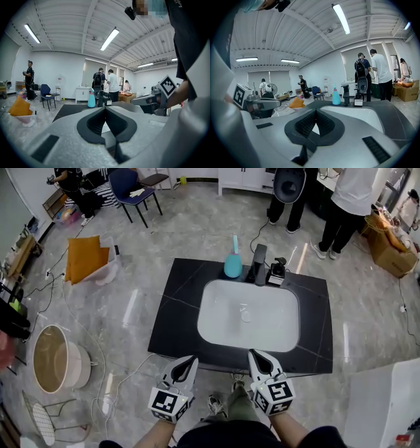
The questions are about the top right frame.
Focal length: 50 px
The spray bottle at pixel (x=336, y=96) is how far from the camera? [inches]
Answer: 17.9 in.
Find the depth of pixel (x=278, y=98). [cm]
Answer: 321.6 cm.
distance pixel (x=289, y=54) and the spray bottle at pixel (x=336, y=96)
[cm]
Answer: 314.3 cm.
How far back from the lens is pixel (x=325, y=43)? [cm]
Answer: 214.2 cm.
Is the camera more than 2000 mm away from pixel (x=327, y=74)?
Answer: Yes.
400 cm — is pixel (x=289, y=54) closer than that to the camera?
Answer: Yes.
